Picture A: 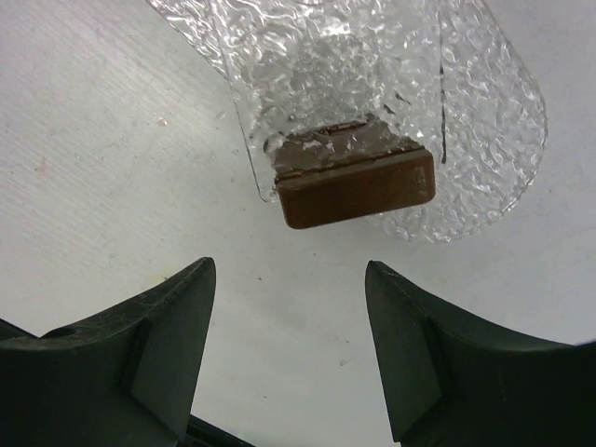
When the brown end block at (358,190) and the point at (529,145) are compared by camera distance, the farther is the point at (529,145).
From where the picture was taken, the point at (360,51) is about 19 centimeters away.
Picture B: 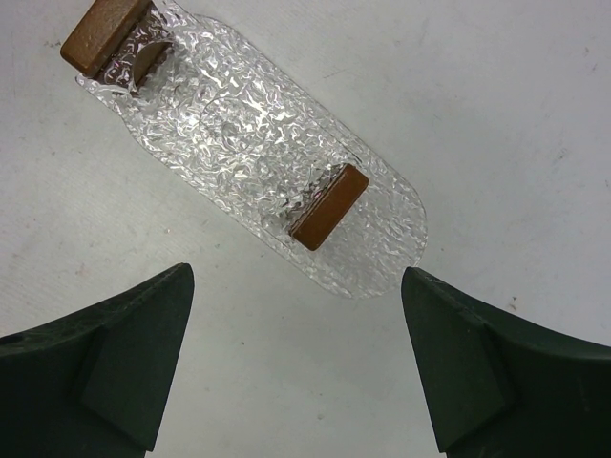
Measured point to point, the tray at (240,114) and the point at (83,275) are 18 centimeters apart.
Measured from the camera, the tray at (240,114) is 30 centimeters away.
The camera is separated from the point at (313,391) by 34 centimeters.
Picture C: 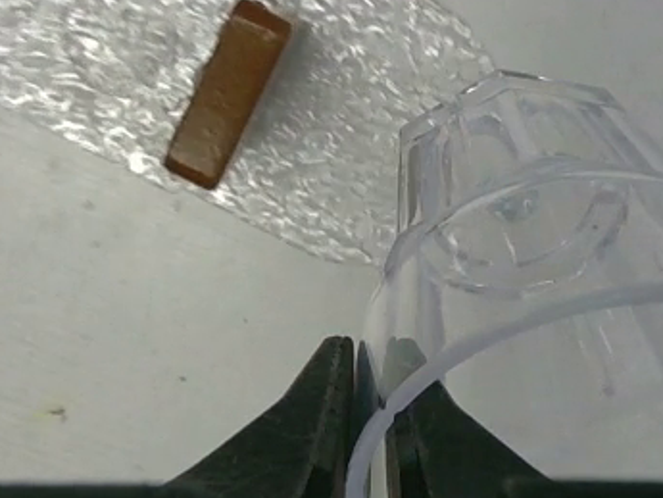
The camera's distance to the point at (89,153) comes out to 32 centimeters.
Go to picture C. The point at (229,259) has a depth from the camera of 34 centimeters.
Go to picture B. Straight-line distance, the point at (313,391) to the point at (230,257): 15 centimeters.
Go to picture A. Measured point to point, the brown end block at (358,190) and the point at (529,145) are 14 centimeters apart.
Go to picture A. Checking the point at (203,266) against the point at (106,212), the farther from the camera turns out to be the point at (106,212).
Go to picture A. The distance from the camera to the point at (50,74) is 19 centimeters.
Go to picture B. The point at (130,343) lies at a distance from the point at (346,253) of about 25 centimeters.
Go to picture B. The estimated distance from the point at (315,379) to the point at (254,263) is 12 centimeters.
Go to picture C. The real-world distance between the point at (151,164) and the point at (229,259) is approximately 5 centimeters.
